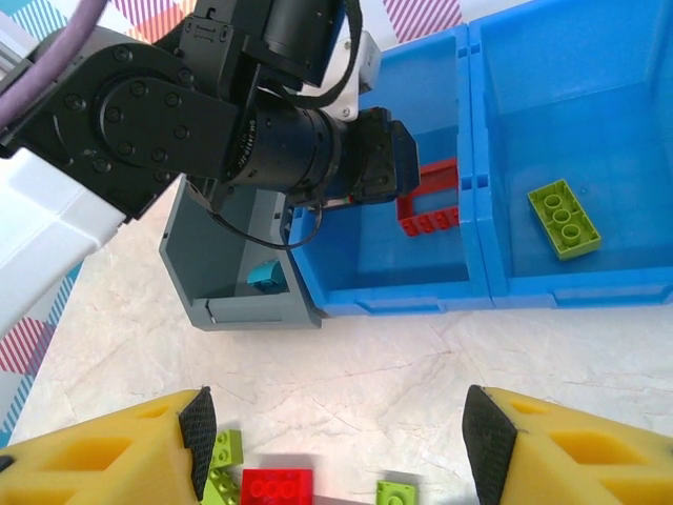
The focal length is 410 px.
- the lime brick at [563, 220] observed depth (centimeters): 35
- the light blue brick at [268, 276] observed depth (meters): 0.45
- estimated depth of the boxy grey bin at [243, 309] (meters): 0.42
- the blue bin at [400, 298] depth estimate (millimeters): 343
